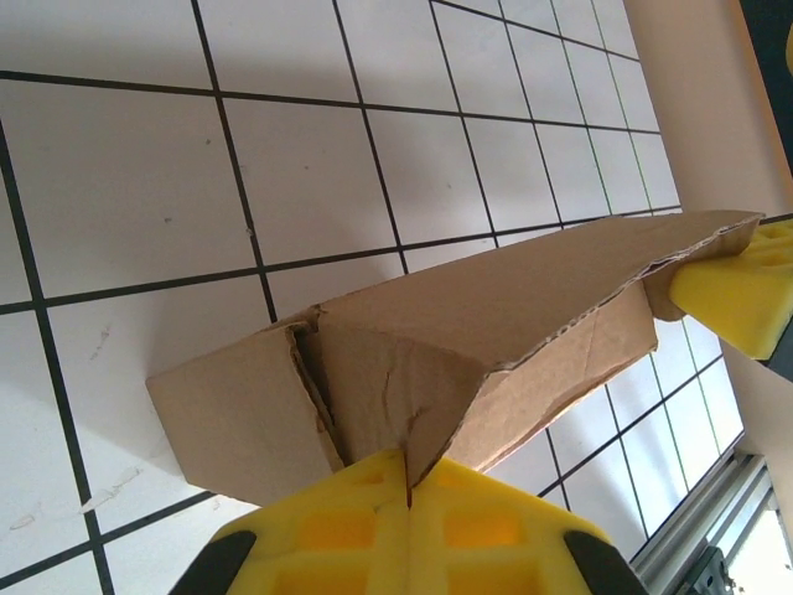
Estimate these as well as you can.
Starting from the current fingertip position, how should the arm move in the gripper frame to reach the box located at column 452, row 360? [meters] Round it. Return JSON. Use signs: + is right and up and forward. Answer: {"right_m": 0.01, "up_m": 0.03, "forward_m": 0.00}
